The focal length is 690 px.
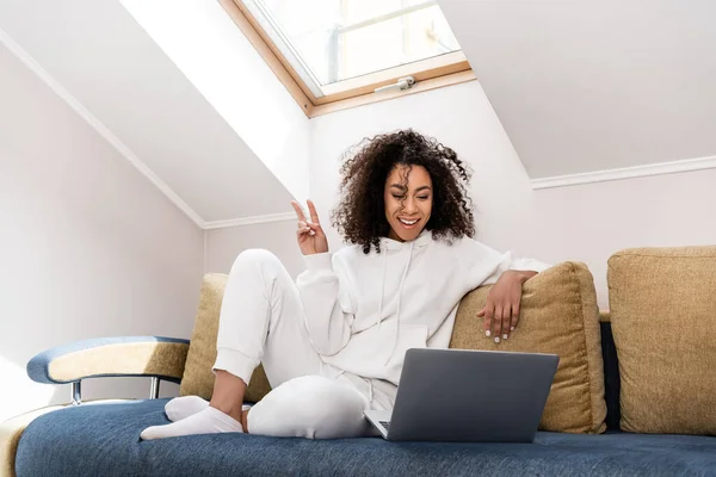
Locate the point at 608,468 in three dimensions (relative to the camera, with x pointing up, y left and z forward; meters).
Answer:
(-0.29, -0.32, 0.88)

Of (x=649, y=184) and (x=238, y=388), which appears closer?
(x=238, y=388)

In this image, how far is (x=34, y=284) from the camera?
7.98 ft

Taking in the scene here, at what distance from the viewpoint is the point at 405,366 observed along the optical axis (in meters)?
1.05

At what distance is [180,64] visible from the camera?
2.32 meters

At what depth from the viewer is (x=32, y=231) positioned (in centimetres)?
245

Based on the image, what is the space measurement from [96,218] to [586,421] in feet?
6.38

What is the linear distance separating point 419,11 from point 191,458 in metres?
1.88

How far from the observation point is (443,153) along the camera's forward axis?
203 centimetres

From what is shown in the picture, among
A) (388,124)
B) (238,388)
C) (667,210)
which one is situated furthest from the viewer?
(388,124)

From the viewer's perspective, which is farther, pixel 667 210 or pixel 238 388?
pixel 667 210

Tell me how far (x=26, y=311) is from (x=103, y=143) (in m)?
0.72

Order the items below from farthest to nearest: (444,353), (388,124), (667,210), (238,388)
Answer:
(388,124)
(667,210)
(238,388)
(444,353)

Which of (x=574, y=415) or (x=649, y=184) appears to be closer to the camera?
(x=574, y=415)

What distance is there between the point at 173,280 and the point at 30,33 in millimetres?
1107

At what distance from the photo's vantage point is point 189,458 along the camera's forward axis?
1.23 m

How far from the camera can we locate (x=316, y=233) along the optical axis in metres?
1.73

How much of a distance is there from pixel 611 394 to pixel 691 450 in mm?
500

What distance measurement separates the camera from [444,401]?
110cm

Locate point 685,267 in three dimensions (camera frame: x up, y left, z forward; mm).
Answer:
(-63, -705, 1493)

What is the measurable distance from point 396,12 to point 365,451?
1935mm

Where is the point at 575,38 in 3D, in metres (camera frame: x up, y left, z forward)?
(0.52, -0.57, 1.81)

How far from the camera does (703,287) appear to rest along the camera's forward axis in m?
1.45
